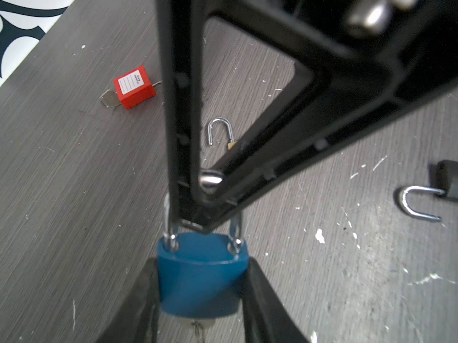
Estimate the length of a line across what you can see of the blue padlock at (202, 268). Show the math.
True span ≈ 3.8 cm
Endpoints: (158, 273), (248, 263)
Span in pixels = √((248 - 158)² + (273 - 263)²) = 91 px
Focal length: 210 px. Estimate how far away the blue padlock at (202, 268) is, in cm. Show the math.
Depth = focal length × true span / span in pixels = 210 × 3.8 / 91 = 8.8 cm
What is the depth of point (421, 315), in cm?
15.5
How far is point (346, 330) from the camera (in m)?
0.160
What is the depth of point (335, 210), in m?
0.191
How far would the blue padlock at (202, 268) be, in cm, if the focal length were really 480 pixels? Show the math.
Depth = focal length × true span / span in pixels = 480 × 3.8 / 91 = 20.0 cm
